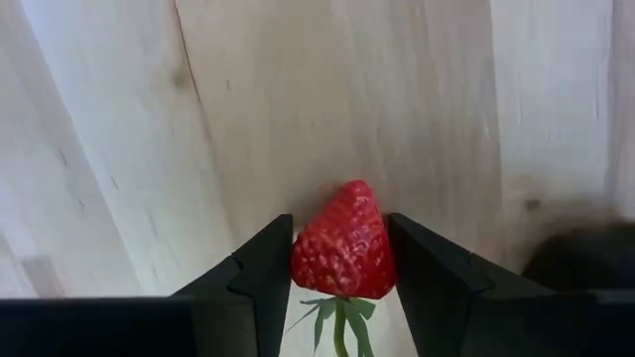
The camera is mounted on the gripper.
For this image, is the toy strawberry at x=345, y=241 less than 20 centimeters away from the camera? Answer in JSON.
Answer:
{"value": true}
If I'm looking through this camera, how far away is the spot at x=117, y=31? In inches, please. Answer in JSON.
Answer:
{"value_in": 3.8}
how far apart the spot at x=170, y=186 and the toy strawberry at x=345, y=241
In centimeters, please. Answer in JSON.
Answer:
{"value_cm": 6.3}
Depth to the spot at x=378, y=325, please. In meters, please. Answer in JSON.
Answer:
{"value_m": 0.121}
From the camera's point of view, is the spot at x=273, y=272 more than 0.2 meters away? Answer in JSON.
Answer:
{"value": false}
